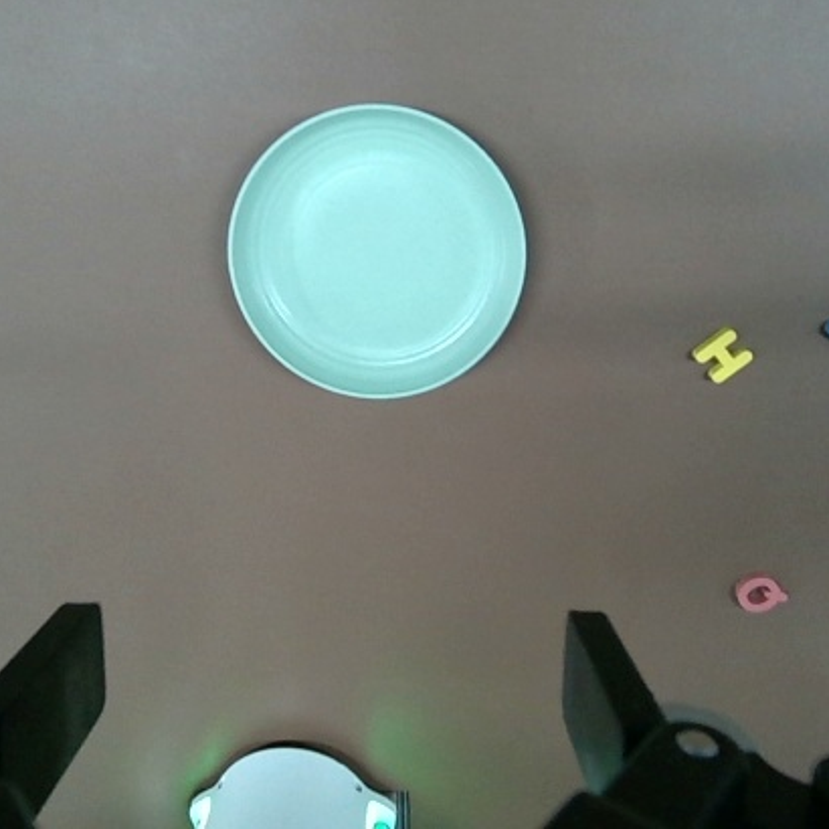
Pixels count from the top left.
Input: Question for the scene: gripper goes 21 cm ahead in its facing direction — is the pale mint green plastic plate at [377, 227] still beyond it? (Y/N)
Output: Y
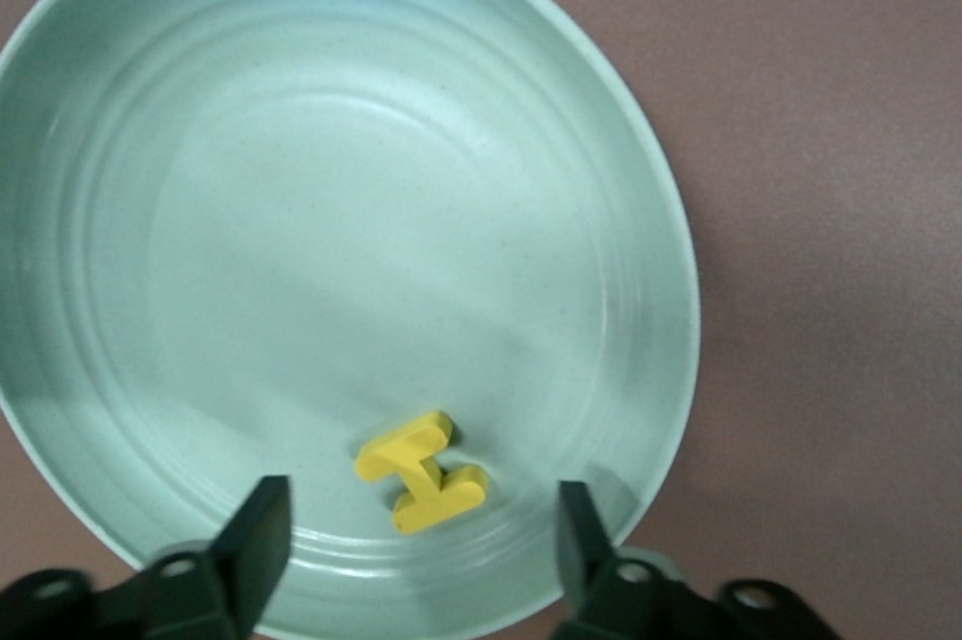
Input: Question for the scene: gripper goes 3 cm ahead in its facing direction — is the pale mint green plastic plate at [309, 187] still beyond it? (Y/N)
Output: N
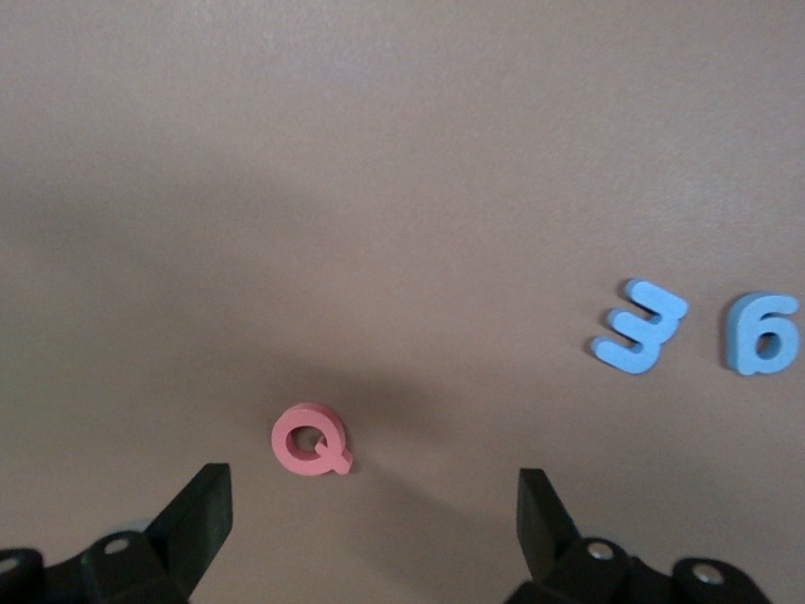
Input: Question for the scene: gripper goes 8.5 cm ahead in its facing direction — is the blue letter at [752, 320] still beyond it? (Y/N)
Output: N
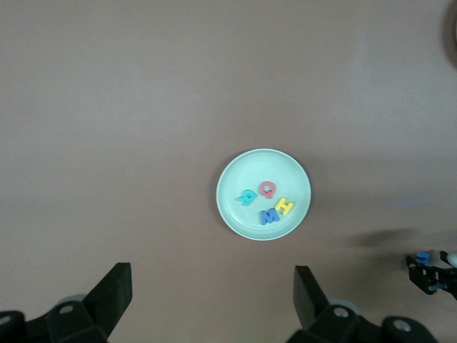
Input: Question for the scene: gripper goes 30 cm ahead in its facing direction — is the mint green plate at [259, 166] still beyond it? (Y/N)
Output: Y
